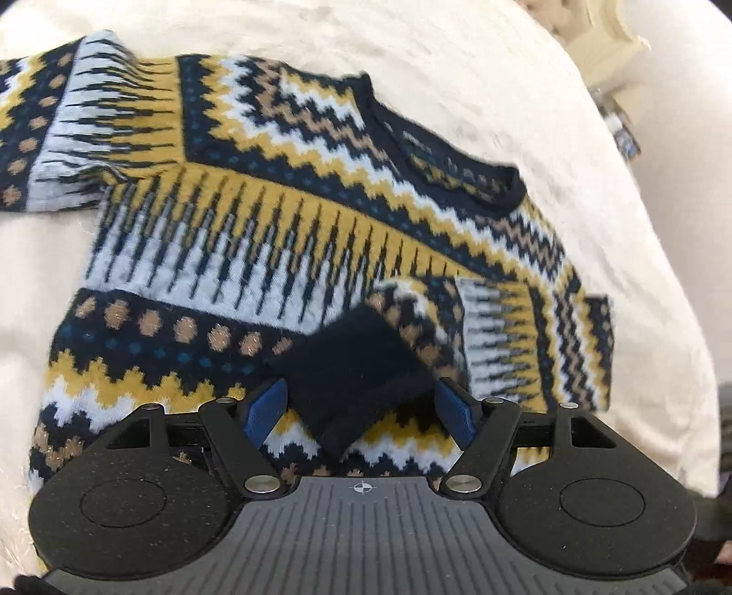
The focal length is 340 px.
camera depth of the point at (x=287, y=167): 18.6 cm
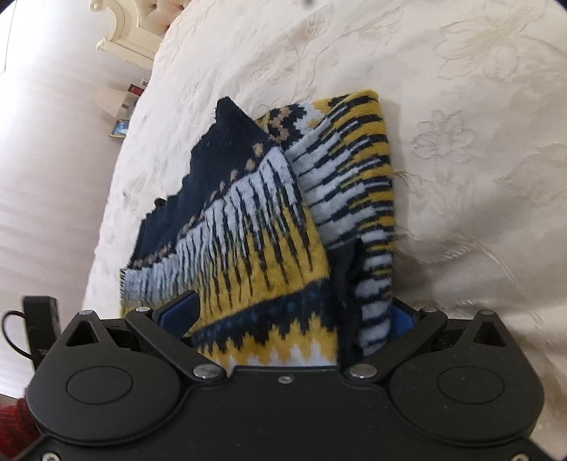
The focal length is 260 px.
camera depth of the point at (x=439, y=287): 9.9 cm
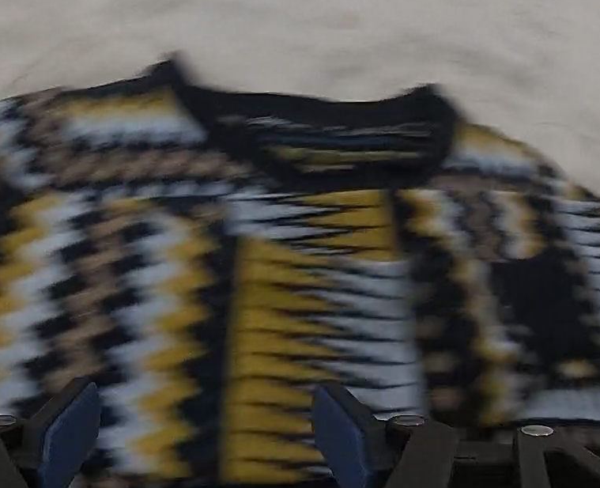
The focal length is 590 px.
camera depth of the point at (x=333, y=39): 37.6 cm
